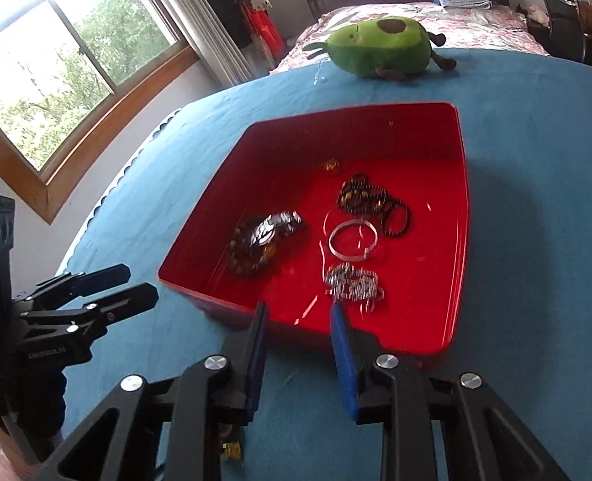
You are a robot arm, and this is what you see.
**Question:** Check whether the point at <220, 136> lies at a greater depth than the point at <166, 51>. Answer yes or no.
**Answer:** no

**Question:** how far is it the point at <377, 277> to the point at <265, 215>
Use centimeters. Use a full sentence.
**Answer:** The distance separating the point at <377, 277> and the point at <265, 215> is roughly 15.2 centimetres.

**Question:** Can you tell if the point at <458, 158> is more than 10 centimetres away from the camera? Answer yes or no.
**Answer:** yes

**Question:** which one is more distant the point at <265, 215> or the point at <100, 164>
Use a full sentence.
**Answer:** Between the point at <265, 215> and the point at <100, 164>, the object deeper in the scene is the point at <100, 164>.

